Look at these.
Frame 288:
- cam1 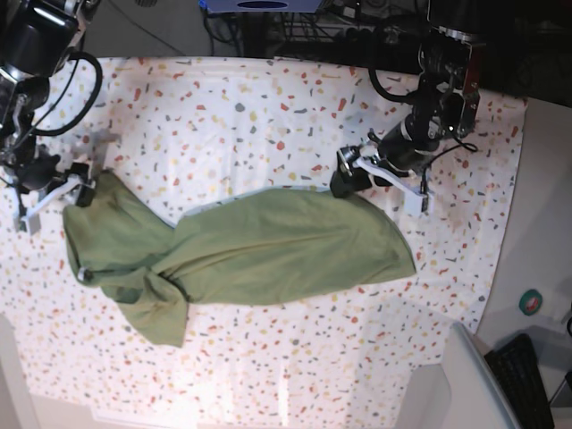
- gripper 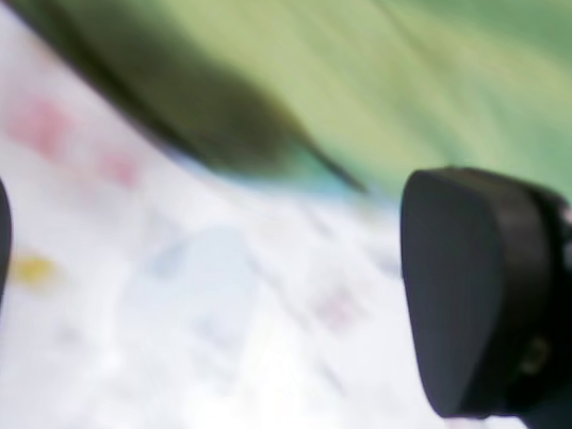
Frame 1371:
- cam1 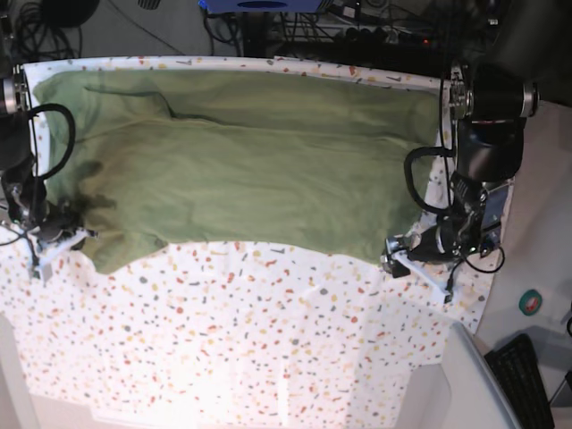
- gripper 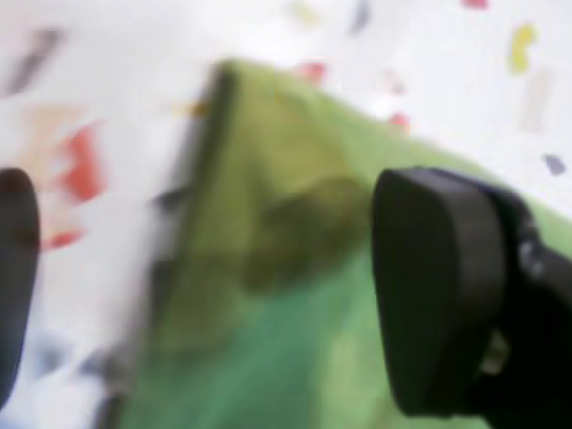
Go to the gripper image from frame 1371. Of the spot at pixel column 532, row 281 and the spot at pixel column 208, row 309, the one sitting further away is the spot at pixel column 208, row 309.
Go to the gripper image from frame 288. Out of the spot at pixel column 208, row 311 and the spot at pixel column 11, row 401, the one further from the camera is the spot at pixel column 208, row 311.
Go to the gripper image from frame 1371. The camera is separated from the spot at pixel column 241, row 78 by 12.7 cm.
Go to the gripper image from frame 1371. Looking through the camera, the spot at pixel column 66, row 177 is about 11.6 cm away.
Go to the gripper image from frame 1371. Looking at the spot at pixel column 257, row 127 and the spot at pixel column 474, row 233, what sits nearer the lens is the spot at pixel column 474, row 233.
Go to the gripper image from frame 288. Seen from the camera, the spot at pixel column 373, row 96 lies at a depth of 17.3 cm.
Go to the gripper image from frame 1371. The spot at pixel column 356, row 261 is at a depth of 13.9 cm.
